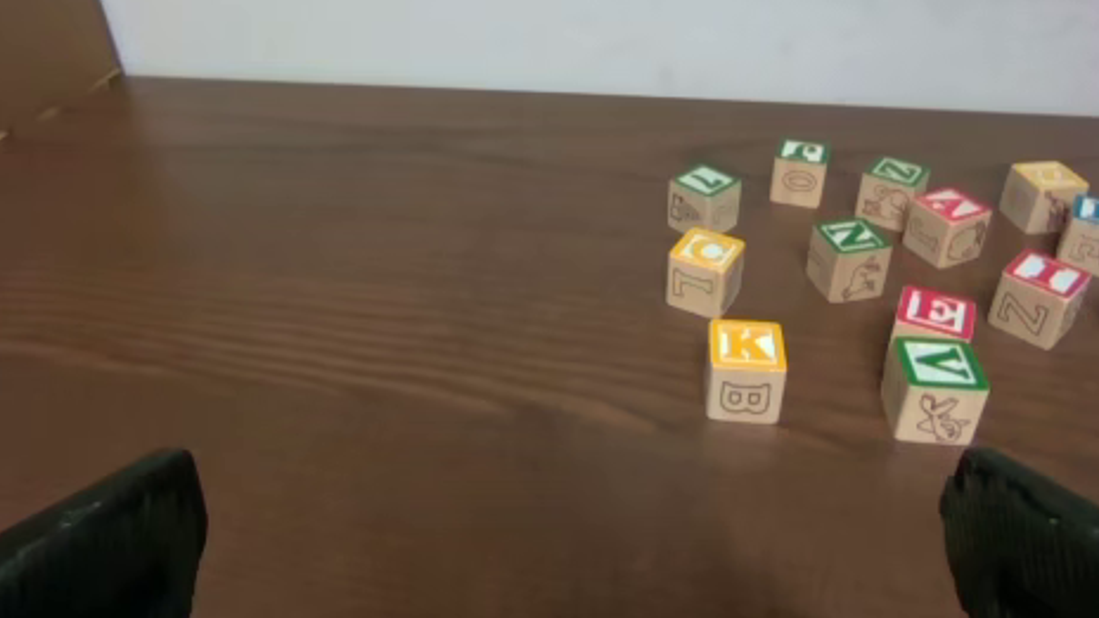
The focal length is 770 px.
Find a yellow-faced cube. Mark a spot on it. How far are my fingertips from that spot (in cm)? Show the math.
Where the fingertips would meet: pixel (559, 493), depth ≈ 9.5 cm
Yellow-faced cube: pixel (747, 351), depth ≈ 31.3 cm
Forward = object depth - fingertip depth = 31.3 - 9.5 = 21.8 cm
Right of the fingertips ≈ 7.4 cm
Down from the fingertips ≈ 1.9 cm
Distance = sqrt(forward^2 + right^2 + down^2) = sqrt(21.8^2 + 7.4^2 + 1.9^2) = 23.1 cm
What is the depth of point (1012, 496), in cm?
7.9
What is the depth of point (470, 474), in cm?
30.1
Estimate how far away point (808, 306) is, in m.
0.384
